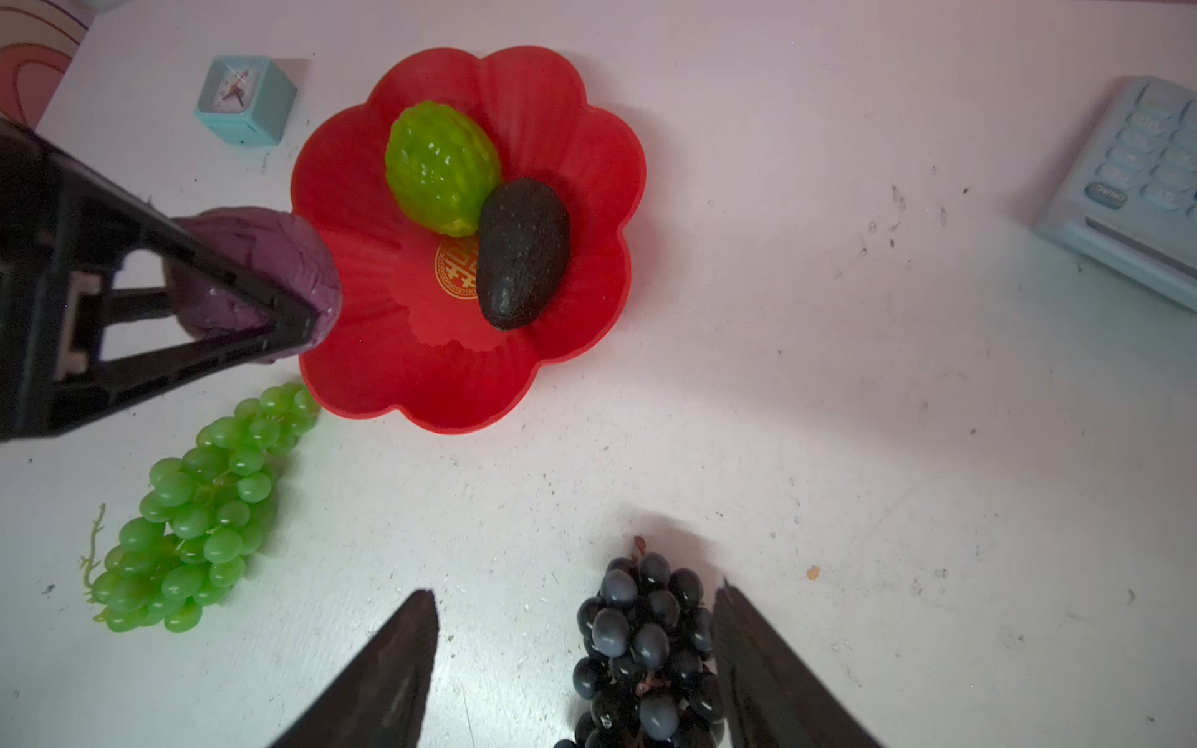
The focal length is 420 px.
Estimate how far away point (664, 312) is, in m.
0.286
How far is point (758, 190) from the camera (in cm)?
29.6
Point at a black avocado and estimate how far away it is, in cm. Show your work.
Pixel: (525, 216)
Opposite edges: (479, 252), (569, 256)
Size in the image = sqrt((569 - 479)^2 + (256 - 252)^2) = 90 px
True size: about 5.6 cm
Distance from the camera = focal length * true size / size in the image = 420 * 5.6 / 90 = 26.1 cm
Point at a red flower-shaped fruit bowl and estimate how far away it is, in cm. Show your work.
Pixel: (413, 354)
Opposite edges: (466, 53), (472, 430)
Size in the image = sqrt((472 - 466)^2 + (430 - 53)^2) = 377 px
True size: about 25.0 cm
Distance from the camera = focal length * true size / size in the image = 420 * 25.0 / 377 = 27.9 cm
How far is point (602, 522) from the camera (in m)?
0.263
